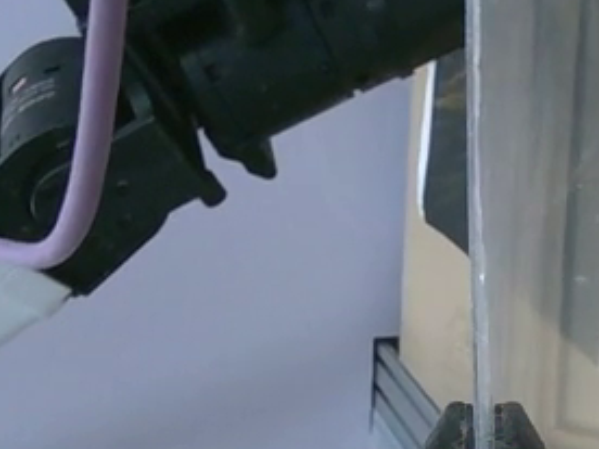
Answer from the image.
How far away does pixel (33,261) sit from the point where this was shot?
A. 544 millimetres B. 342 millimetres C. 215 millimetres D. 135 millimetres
B.

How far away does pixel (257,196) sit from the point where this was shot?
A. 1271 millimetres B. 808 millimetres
B.

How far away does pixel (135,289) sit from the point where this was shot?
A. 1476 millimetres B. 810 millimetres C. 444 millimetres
B.

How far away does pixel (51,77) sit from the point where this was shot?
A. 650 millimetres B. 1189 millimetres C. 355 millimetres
C.

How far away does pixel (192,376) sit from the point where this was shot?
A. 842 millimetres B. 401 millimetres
A.

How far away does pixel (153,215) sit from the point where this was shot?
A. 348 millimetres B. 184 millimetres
A.

